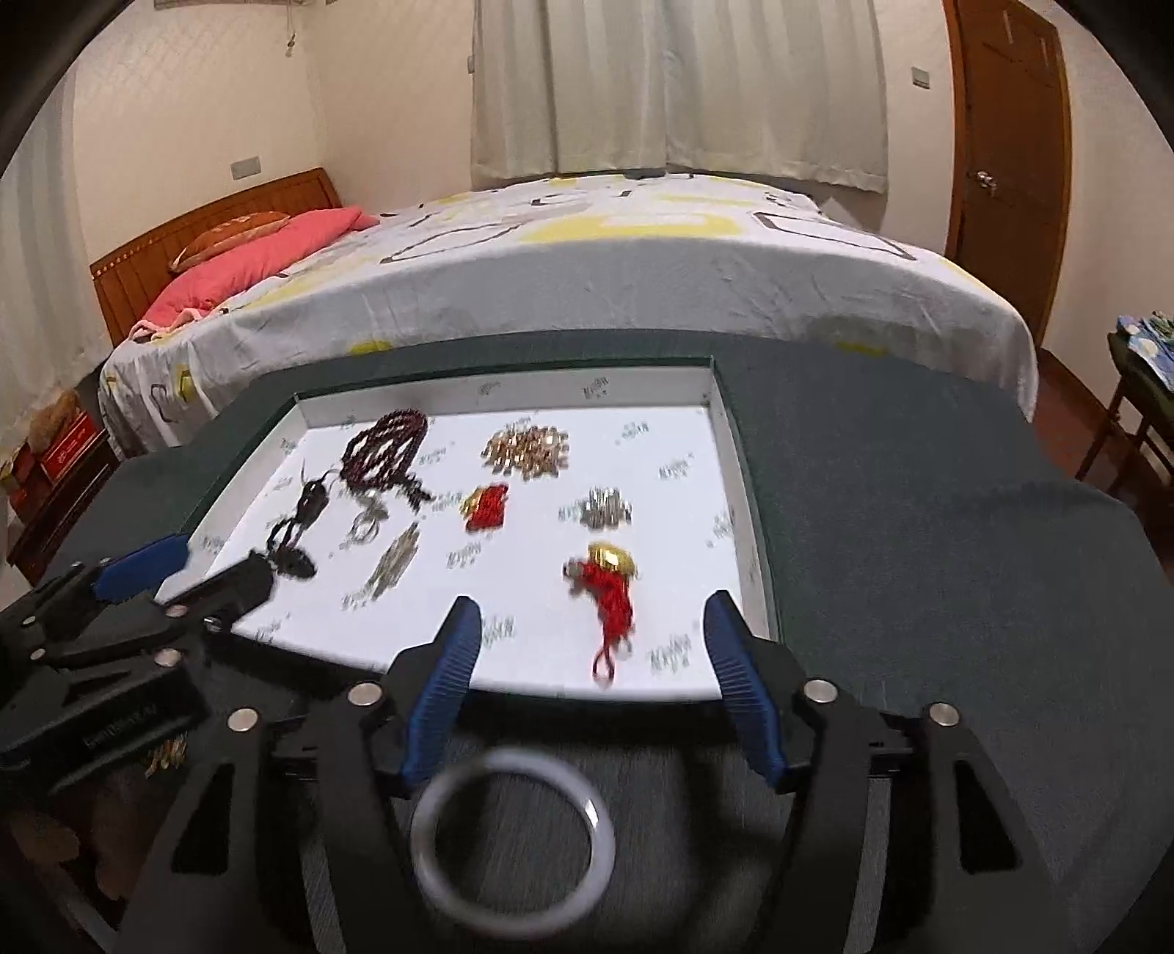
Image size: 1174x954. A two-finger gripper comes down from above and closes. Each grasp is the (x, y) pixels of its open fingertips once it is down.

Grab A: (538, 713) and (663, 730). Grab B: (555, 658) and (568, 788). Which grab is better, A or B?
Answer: B

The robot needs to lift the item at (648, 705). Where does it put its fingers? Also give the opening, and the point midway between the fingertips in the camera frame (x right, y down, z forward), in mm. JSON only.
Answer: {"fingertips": [[586, 757], [592, 688]], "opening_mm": 25, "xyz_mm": [-1, 78, 138]}

